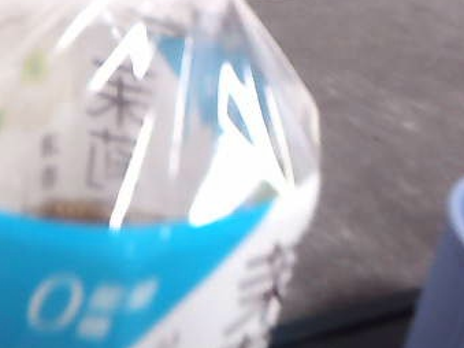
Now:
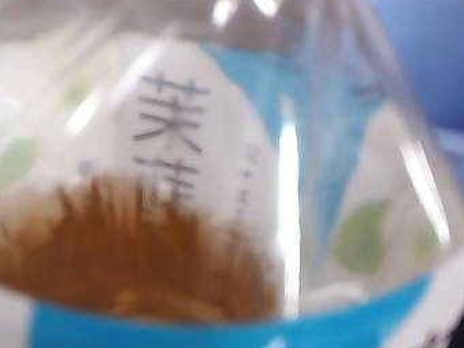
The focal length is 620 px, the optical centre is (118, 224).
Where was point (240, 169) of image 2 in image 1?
out of view
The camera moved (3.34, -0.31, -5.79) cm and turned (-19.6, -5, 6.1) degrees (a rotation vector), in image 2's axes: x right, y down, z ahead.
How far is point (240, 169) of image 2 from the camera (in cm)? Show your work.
Match in image 1: out of view, so can't triangulate
Depth ≈ 24.7 cm
